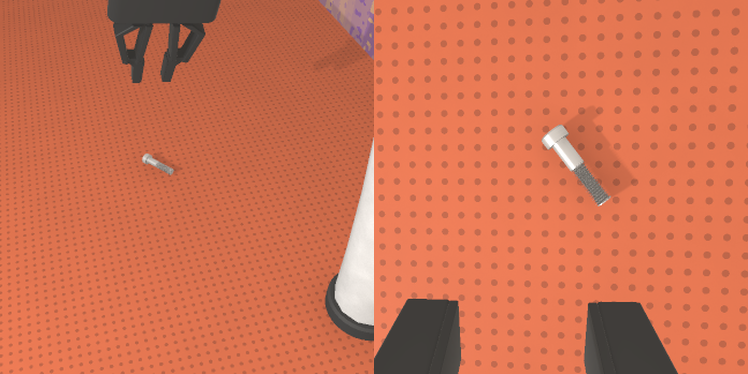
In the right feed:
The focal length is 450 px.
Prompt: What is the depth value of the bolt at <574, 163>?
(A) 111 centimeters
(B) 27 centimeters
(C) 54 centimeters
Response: B

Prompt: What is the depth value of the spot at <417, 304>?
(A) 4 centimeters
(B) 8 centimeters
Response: B

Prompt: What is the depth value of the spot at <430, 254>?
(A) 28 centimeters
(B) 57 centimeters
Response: A

